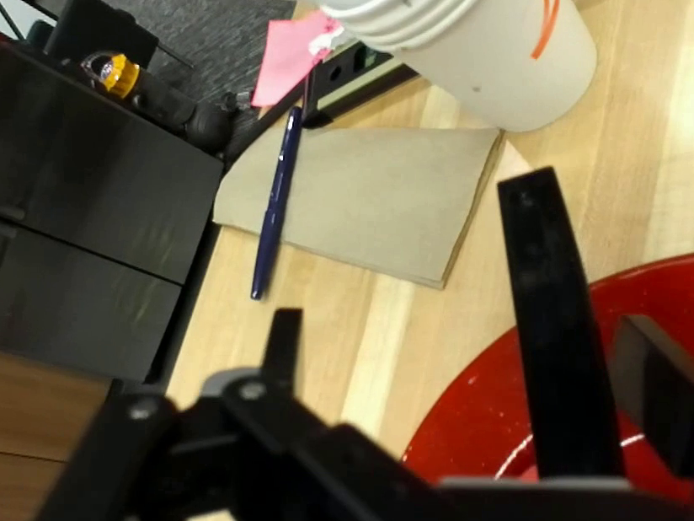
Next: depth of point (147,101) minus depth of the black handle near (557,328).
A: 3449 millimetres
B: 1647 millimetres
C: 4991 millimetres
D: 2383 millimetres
D
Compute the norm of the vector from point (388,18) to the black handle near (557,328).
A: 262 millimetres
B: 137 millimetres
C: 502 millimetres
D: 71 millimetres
B
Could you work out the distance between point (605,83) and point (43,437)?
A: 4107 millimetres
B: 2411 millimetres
B
